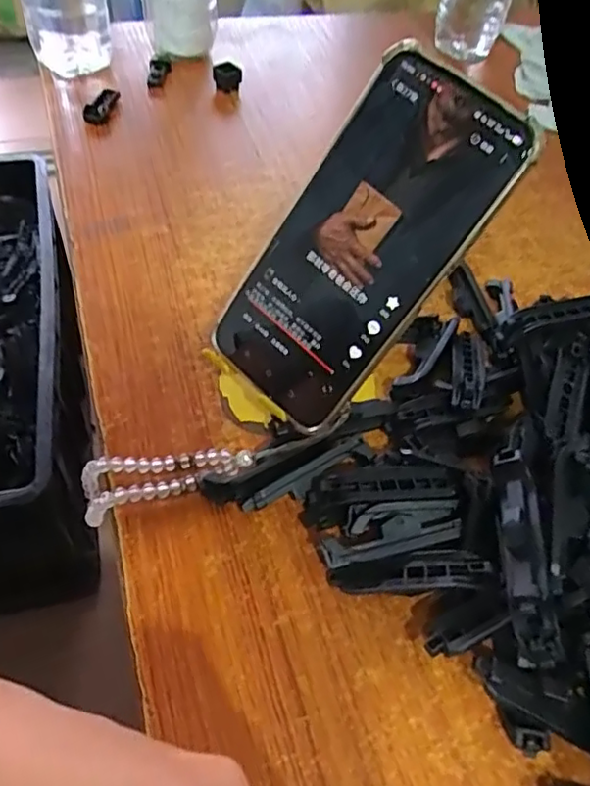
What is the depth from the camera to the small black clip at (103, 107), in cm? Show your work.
Edge pixels: (109, 88), (91, 125)
Real span across the line of sight ≈ 3.4 cm
Apparent span = √((109 - 91)² + (125 - 88)²) = 41 px
Focal length ≈ 600 px
Depth = focal length · real span / apparent span = 600 · 3.4 / 41 = 49.8 cm
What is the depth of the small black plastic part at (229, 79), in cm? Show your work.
Edge pixels: (227, 60), (227, 94)
Real span across the line of sight ≈ 3.0 cm
Apparent span = 94 - 60 = 34 px
Depth = focal length · real span / apparent span = 600 · 3.0 / 34 = 52.9 cm
